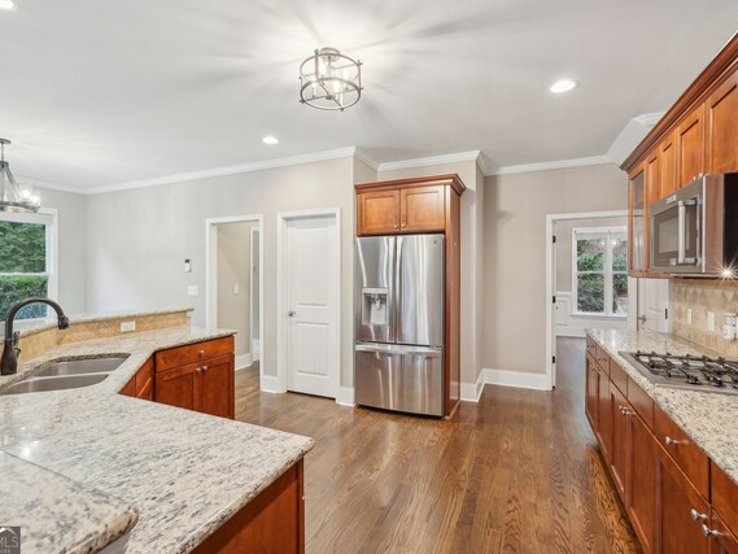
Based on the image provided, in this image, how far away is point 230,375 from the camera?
10.3 feet

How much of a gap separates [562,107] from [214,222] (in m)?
4.02

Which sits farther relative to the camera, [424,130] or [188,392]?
[424,130]

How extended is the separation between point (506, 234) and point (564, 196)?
0.75 metres

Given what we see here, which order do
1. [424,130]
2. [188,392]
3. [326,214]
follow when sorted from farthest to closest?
[326,214] > [424,130] > [188,392]

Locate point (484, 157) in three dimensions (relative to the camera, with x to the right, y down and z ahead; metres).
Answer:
(1.28, -1.34, 4.29)

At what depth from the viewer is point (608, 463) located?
8.27 feet

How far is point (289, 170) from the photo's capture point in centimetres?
435

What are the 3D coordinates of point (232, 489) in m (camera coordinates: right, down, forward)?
(-0.31, 0.48, 0.85)

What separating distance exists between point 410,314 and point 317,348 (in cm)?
121

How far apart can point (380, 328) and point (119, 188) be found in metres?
4.68

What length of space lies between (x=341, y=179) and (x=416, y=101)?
1.32 m

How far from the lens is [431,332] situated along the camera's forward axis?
11.9 ft

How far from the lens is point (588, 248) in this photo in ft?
26.4

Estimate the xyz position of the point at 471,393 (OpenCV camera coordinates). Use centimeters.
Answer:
(111, 128, 419)

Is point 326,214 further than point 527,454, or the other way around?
point 326,214

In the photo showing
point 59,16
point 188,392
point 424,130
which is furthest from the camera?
point 424,130

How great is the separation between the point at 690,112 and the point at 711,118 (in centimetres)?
25

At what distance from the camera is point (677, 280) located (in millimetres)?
3066

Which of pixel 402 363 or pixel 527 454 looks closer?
pixel 527 454

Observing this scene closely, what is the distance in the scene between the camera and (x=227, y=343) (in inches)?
123

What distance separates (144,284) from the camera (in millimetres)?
5458

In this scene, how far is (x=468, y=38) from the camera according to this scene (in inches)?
86.3
